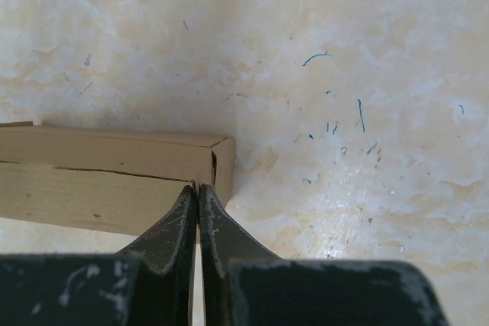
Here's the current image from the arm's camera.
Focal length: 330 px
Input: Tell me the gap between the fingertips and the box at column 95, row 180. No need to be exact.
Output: about 0.07 m
